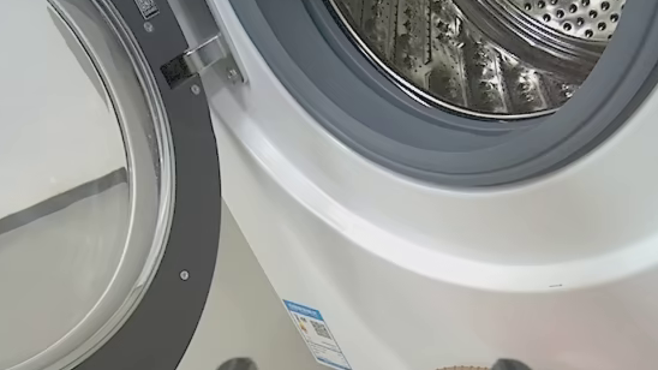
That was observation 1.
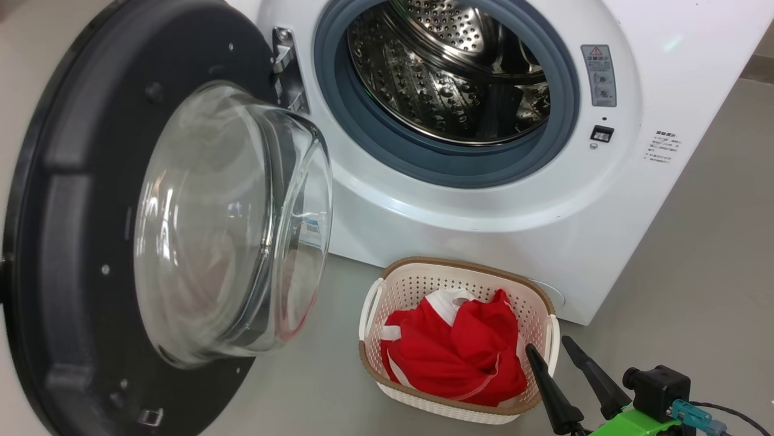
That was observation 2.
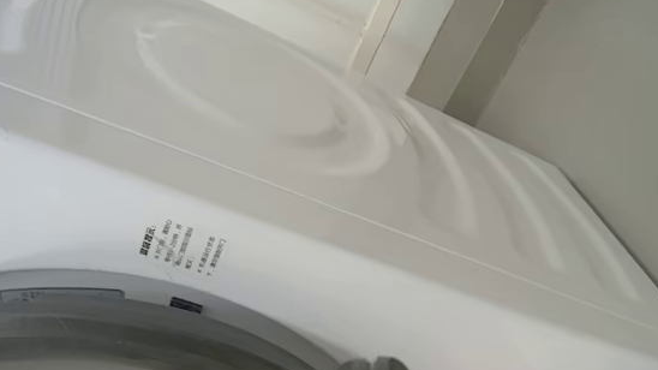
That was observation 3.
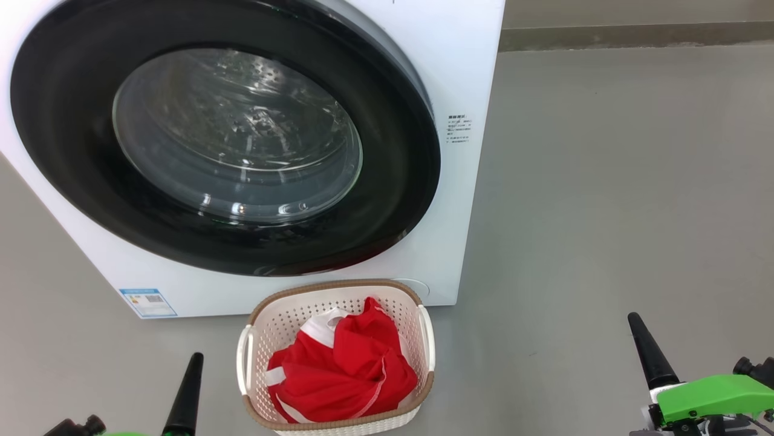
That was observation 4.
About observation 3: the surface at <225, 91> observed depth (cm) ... 51.7
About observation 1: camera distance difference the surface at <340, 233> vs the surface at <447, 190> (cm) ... 8.8
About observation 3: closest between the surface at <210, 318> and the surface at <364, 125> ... surface at <210, 318>
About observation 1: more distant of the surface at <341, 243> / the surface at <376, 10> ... surface at <376, 10>
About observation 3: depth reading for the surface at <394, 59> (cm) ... 129.3
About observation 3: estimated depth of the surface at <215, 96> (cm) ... 49.8
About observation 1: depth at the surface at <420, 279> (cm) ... 49.4
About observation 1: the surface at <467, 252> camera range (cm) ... 46.7
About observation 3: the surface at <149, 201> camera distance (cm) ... 36.0
